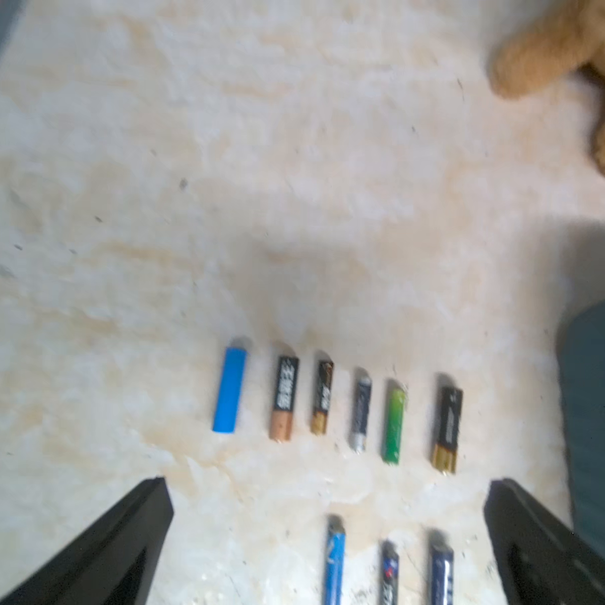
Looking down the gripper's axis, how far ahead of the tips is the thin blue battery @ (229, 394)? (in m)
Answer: 0.098 meters
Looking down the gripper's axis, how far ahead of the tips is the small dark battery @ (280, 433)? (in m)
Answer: 0.086 meters
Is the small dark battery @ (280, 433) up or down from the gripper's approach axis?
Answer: Down
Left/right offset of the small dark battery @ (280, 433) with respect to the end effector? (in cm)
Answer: Left: 3.4 centimeters
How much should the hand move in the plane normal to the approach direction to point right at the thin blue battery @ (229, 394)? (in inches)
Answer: Left: 2.6 inches, down: 2.0 inches
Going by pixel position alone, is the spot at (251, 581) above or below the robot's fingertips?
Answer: Below
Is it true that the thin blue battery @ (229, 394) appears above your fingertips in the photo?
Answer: Yes
